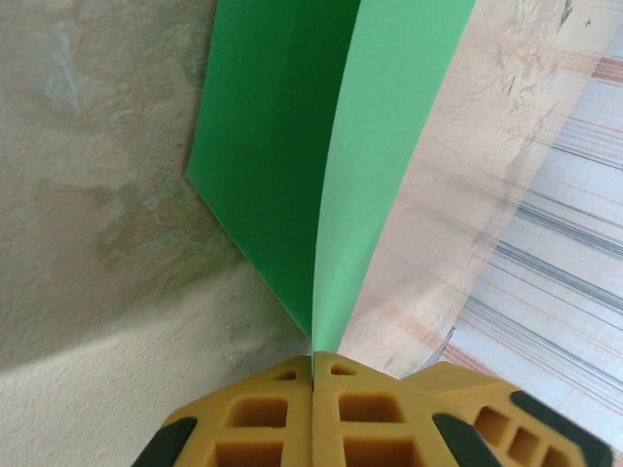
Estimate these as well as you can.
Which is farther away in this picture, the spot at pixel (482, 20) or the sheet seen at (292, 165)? the spot at pixel (482, 20)
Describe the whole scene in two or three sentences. A folded green sheet, darker on one side and lighter on the other, narrows to a point at a yellow-orange gripper with rectangular openings. Behind it is a rough, mottled beige surface partly in shadow. On the right is pale material with grey and reddish stripes.
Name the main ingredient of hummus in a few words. Chickpeas
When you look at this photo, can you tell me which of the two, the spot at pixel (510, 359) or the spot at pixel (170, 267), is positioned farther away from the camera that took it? the spot at pixel (510, 359)
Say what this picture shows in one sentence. A yellow-orange gripper is at the tip of a folded green sheet, in front of a mottled beige surface and some striped material.
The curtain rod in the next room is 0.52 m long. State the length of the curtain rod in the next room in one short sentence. The curtain rod is 0.52 m long.
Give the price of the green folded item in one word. Unknown
